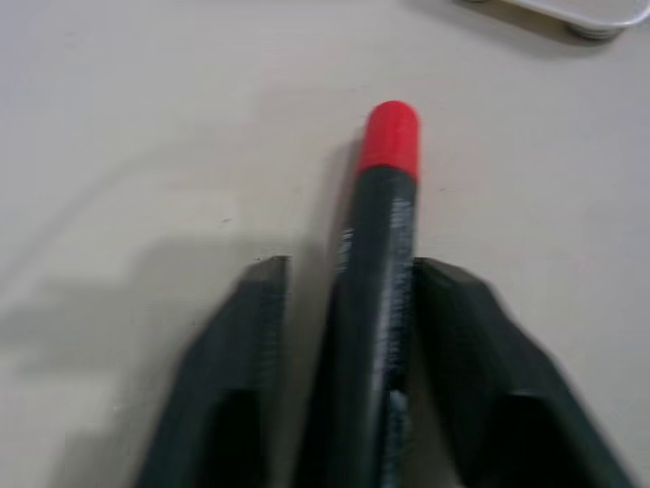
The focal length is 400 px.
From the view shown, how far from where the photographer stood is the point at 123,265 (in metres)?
0.110

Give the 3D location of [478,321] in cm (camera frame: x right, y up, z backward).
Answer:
(2.7, -1.3, -7.1)

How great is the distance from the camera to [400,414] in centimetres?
7.4

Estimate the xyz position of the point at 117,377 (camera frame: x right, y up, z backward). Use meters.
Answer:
(-0.049, -0.031, -0.093)

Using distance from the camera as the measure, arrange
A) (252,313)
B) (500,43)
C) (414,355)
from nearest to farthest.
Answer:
(252,313)
(414,355)
(500,43)

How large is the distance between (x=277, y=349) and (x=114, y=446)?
0.044 m

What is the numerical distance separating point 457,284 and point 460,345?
0.013 metres

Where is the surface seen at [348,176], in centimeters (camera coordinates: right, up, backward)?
(0.7, 2.1, -12.0)

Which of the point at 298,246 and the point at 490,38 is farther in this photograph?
the point at 490,38

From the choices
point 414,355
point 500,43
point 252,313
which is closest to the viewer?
point 252,313

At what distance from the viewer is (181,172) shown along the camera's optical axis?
4.99 inches

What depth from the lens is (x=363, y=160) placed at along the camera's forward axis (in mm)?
115

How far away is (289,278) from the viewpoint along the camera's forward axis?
0.103 meters

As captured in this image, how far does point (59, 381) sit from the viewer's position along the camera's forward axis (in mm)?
94

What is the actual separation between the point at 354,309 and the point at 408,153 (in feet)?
0.169

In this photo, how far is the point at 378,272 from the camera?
86 millimetres

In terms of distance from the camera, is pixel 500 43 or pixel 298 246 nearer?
pixel 298 246

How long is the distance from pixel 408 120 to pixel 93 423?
0.113m

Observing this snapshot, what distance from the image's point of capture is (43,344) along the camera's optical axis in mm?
99

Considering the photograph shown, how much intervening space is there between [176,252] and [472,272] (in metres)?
0.078

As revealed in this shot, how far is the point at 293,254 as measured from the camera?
108 millimetres

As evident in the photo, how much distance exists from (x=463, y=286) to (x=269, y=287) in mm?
39

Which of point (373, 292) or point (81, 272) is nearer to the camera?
point (373, 292)
